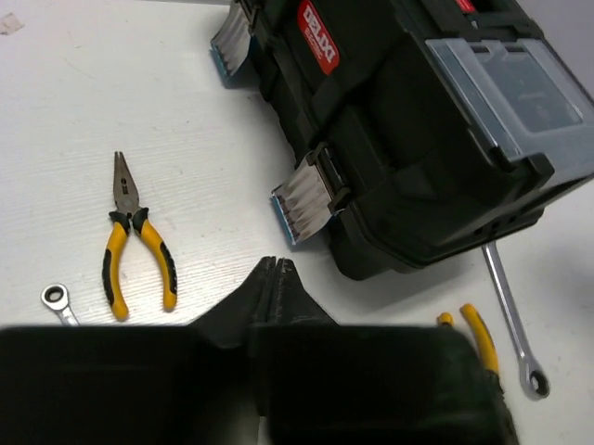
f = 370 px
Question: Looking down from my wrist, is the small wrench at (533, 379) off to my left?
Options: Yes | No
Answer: No

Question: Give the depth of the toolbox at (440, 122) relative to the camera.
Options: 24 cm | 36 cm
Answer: 24 cm

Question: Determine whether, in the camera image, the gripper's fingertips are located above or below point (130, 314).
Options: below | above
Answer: above

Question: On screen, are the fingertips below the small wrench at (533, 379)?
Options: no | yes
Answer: no

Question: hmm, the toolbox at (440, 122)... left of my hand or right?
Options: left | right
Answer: right

